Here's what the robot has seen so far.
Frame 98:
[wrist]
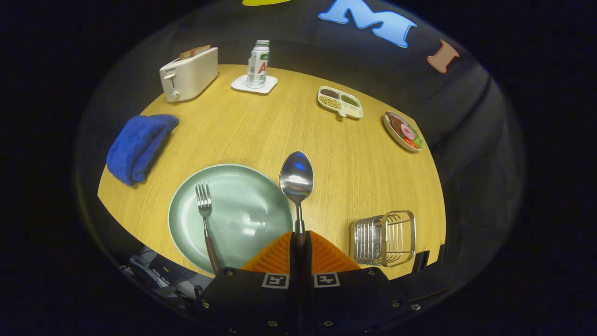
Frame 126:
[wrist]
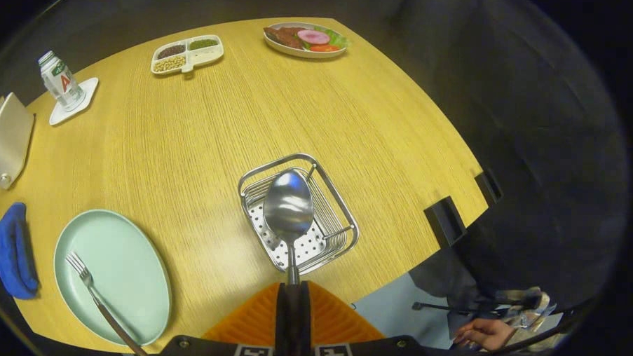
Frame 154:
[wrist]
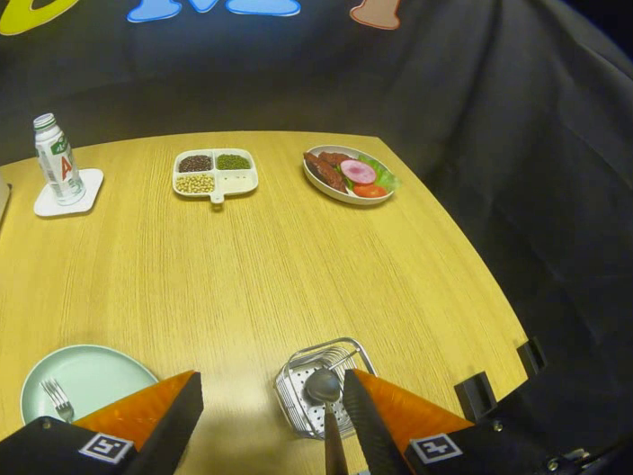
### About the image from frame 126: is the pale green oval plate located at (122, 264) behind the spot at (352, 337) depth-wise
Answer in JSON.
{"result": true}

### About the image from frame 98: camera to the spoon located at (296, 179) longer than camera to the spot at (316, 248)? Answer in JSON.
{"result": true}

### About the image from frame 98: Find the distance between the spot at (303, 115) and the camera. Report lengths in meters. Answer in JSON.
{"result_m": 0.382}

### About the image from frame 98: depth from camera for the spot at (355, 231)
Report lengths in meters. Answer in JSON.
{"result_m": 0.229}

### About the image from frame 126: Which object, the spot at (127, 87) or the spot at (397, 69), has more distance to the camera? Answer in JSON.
{"result": "spot at (397, 69)"}

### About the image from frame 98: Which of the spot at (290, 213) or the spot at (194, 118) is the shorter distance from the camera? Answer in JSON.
{"result": "spot at (290, 213)"}

